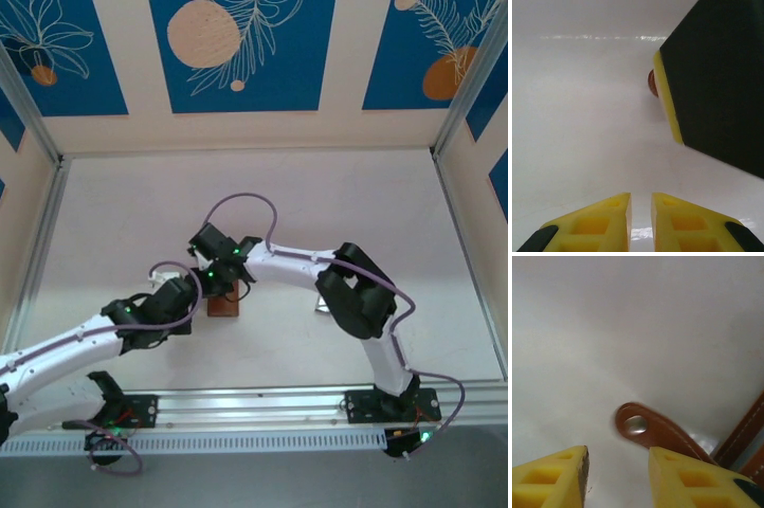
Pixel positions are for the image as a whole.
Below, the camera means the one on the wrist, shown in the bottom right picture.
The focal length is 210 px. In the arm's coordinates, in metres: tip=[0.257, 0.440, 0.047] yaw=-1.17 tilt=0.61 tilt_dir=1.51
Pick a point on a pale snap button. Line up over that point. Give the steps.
Pale snap button: at (636, 424)
Going straight down, the gripper lands at: (636, 440)
Error right in the picture ≈ -0.001 m
Error up in the picture ≈ 0.009 m
Picture right, in the arm's axes = (cos(yaw), sin(yaw)) = (cos(-1.17), sin(-1.17)) = (0.390, -0.921)
Picture up, in the arm's axes = (-sin(yaw), cos(yaw)) = (0.921, 0.390)
Move = error right · picture right + error up · picture up = -0.001 · (0.390, -0.921) + 0.009 · (0.921, 0.390) = (0.008, 0.004) m
Goal = tip + move = (0.257, 0.440) + (0.008, 0.004) = (0.265, 0.444) m
Distance to move = √(0.008² + 0.004²) = 0.009 m
Lined up before the move (within 0.02 m)? 0.009 < 0.02, so yes
